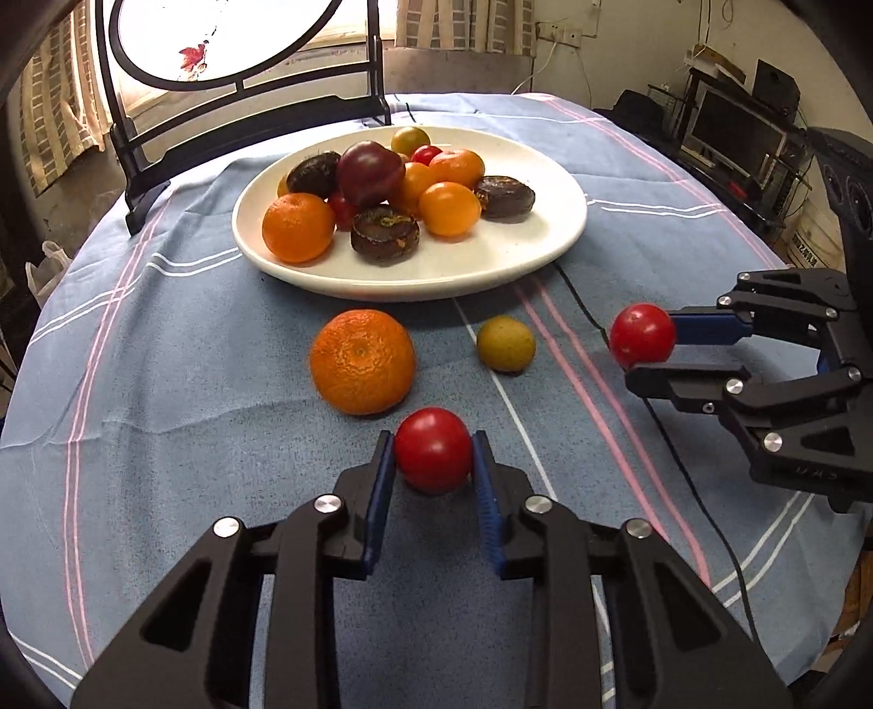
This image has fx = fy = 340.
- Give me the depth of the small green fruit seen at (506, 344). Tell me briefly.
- 14.3cm, roughly.
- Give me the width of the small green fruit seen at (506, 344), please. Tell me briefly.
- Something like 2.7cm.
